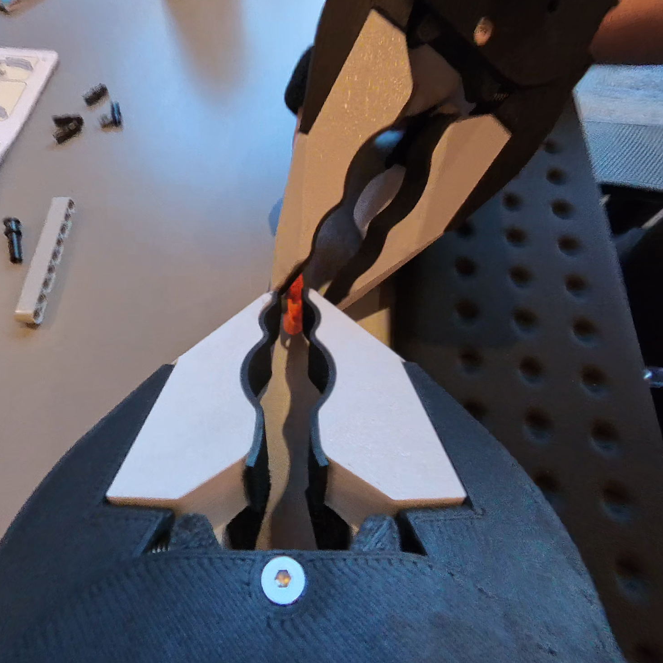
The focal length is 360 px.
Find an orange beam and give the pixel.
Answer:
(293, 306)

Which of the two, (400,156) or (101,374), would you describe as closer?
(101,374)

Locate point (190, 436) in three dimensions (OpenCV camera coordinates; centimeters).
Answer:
(-3.0, 2.2, 7.3)

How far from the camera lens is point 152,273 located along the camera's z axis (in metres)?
0.17

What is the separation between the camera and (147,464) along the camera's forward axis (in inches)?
2.64

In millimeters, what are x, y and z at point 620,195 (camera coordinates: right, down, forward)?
(277, -134, 388)

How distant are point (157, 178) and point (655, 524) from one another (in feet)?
0.87

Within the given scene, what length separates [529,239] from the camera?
0.18 meters

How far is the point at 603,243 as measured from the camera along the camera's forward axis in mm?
185

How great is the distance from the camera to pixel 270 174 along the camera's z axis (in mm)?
206

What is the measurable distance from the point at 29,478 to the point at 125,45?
28.0cm

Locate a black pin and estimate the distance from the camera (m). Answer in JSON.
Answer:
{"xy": [13, 240], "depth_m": 0.163}

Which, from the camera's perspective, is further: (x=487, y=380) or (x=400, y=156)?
(x=400, y=156)

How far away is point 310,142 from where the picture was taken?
0.416ft

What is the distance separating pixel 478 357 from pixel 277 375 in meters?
0.08

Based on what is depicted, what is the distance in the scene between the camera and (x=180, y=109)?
21.8 cm

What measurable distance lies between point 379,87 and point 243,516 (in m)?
0.16

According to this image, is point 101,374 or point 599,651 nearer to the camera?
point 599,651

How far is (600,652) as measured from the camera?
0.168 ft
